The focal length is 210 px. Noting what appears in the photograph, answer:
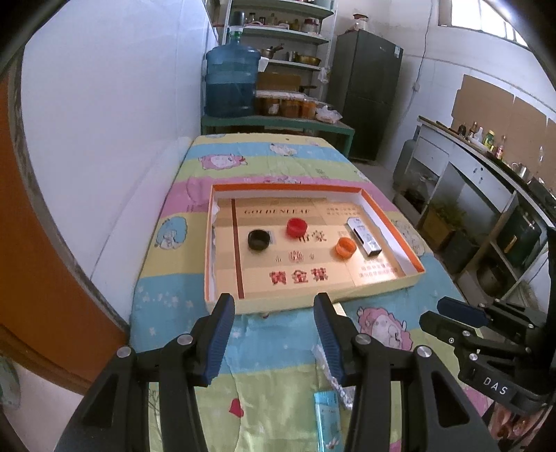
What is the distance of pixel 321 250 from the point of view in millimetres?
304

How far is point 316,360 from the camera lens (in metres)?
0.19

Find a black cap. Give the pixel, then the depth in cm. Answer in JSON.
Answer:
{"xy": [258, 240], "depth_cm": 28.4}

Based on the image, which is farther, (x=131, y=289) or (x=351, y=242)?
(x=351, y=242)

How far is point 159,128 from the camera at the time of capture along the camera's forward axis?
0.31m

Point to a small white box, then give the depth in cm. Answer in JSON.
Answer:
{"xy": [364, 237], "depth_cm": 32.0}

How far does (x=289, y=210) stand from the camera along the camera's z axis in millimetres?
366

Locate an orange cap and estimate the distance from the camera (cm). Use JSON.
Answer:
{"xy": [345, 248], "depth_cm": 30.8}

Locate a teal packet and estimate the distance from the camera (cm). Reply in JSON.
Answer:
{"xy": [325, 414], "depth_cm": 14.5}

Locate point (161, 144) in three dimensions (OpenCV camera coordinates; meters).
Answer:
(-0.217, -0.187, 0.333)

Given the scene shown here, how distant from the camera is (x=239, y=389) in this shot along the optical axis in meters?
0.16

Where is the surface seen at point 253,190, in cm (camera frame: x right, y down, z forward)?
(-3.9, -9.3, 37.0)

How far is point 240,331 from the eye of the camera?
0.679 feet

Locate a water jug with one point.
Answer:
(231, 82)

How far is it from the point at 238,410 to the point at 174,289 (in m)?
0.15

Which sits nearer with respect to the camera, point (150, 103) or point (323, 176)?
point (150, 103)

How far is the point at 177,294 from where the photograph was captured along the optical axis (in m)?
0.23

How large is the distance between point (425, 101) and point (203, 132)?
6.783ft

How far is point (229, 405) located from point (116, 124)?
31.5 centimetres

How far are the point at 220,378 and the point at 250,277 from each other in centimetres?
12.5

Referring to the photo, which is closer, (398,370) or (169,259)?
(398,370)

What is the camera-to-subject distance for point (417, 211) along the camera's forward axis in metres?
1.30

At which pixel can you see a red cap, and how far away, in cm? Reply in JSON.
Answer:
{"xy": [297, 227], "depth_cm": 31.7}
